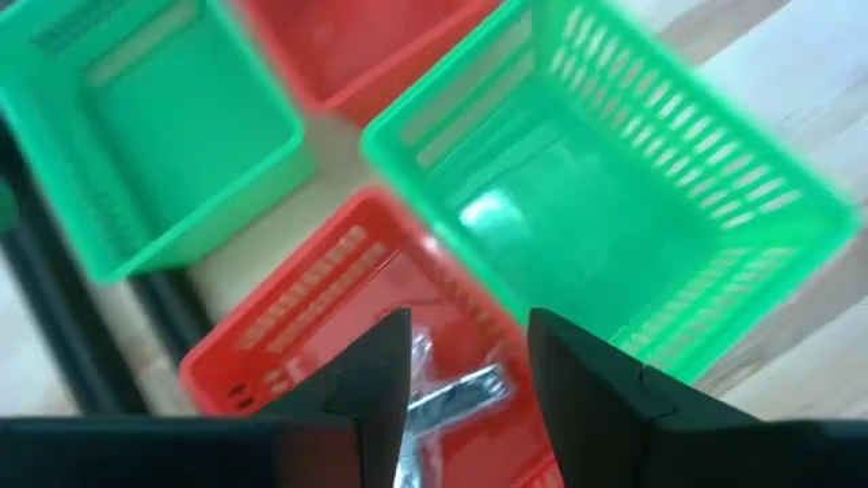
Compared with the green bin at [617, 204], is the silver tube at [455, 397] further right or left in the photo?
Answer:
left
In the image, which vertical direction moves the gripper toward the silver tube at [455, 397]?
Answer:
down
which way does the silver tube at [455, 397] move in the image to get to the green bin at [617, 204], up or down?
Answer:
up
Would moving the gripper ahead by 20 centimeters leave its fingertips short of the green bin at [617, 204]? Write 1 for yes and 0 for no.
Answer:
0
